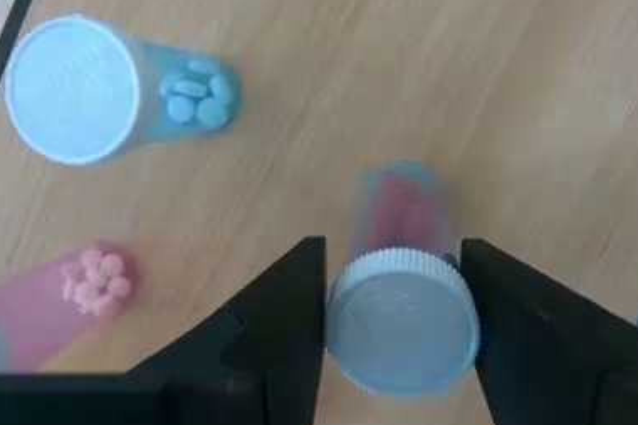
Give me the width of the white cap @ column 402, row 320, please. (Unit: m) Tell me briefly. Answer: Just about 0.024m.
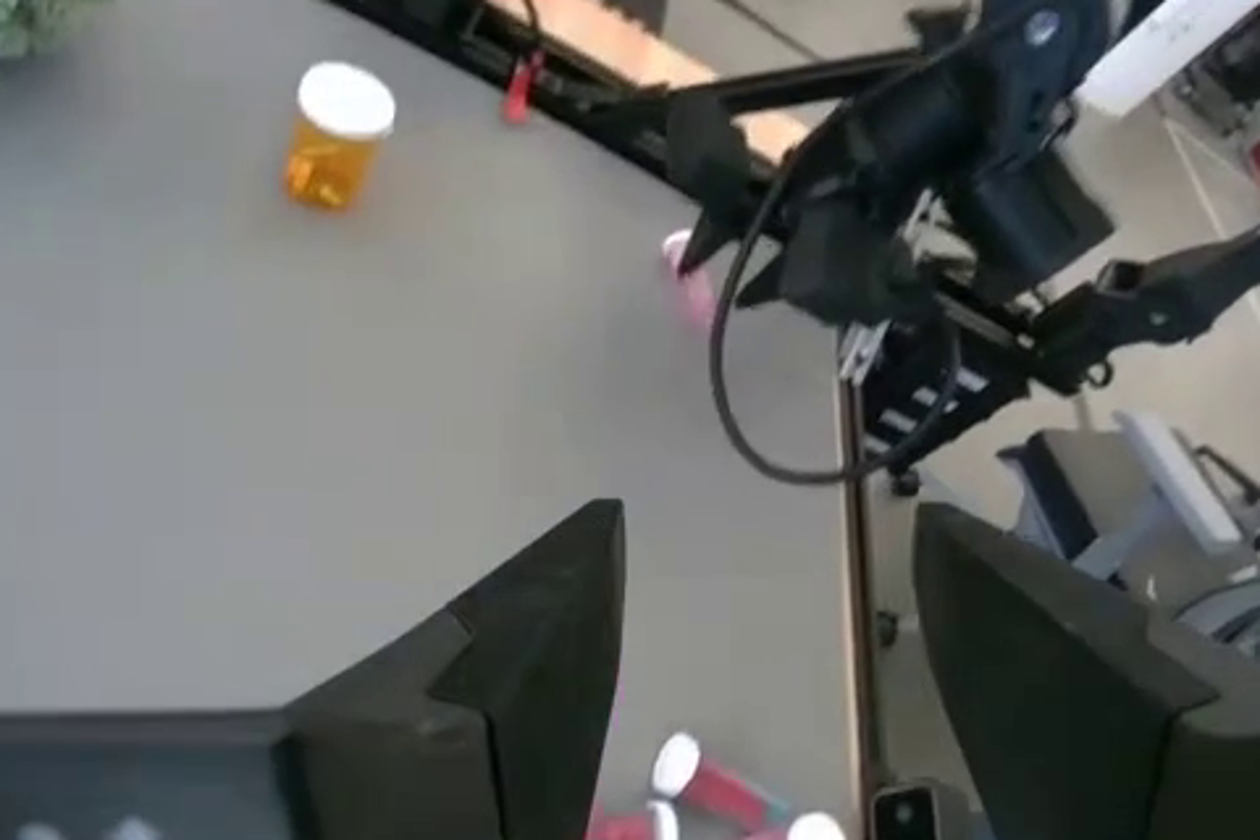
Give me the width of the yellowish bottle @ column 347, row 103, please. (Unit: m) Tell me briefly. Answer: Just about 0.043m.
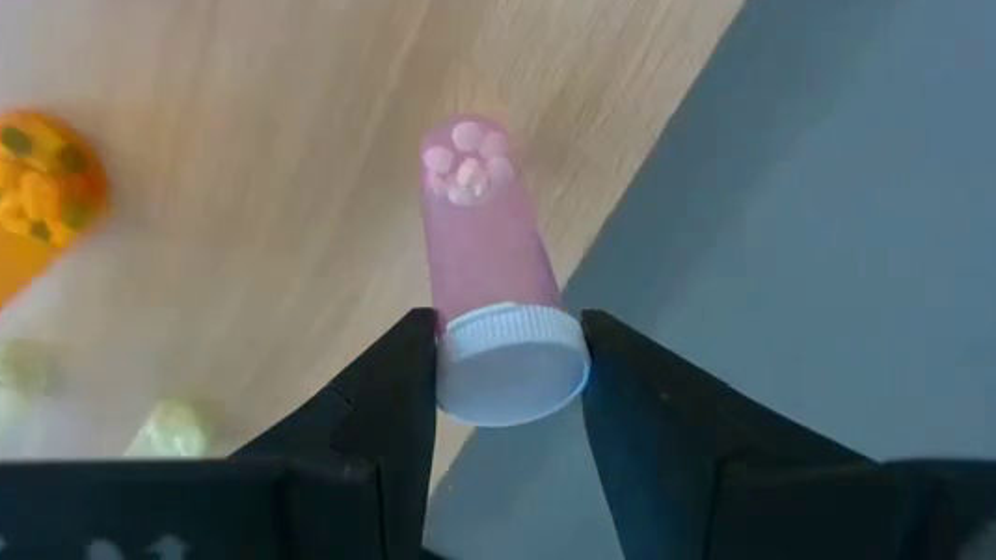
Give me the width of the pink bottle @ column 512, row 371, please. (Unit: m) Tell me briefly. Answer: Just about 0.023m.
